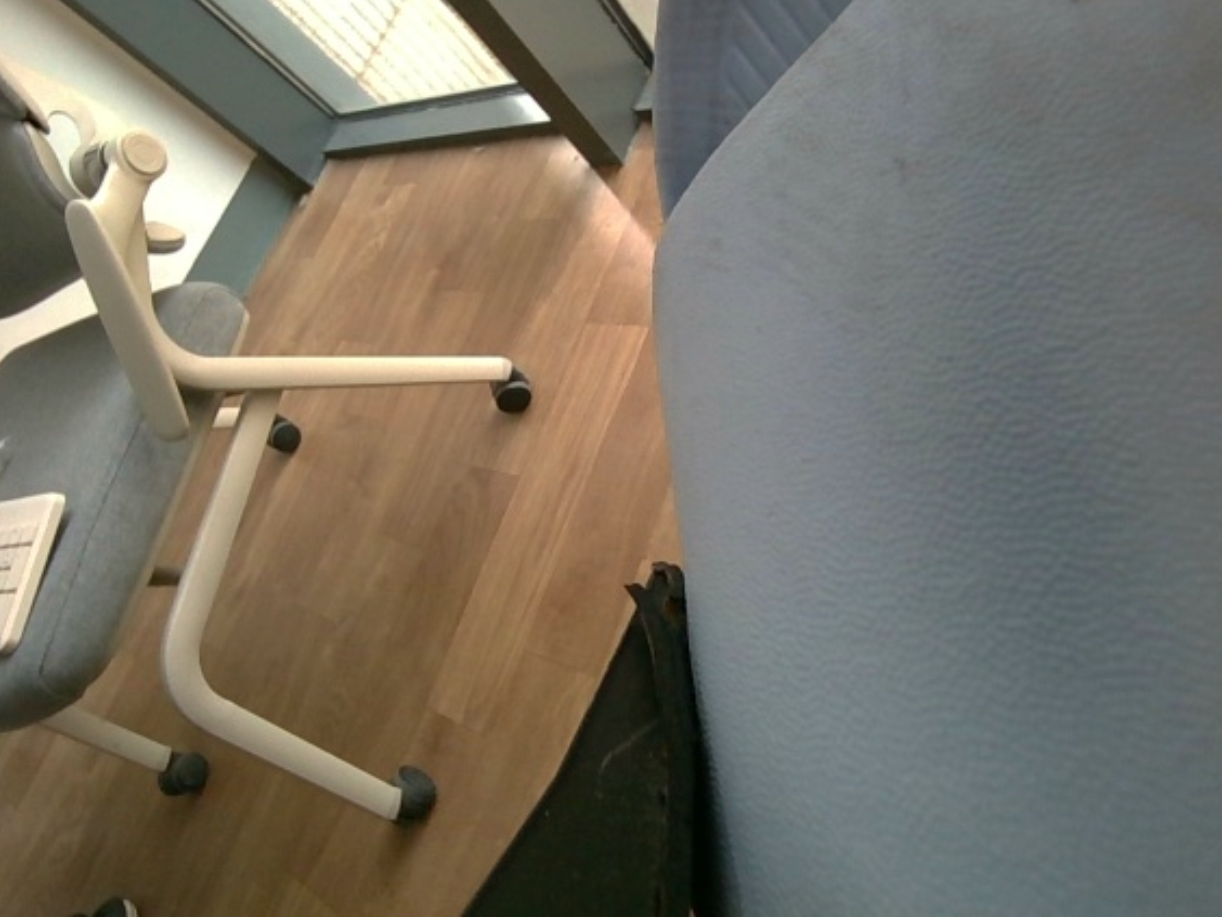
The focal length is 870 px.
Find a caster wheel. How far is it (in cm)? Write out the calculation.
Location: (419, 788)
Endpoints: (413, 767), (416, 819)
Size in pixels = √((416 - 413)² + (819 - 767)²) = 52 px
Physical size ≈ 5.1 cm
Distance from the camera = focal length · physical size / size in pixels = 870 · 5.1 / 52 = 85.3 cm
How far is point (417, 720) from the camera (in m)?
0.93
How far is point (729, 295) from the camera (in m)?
0.08
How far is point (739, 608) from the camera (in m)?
0.07
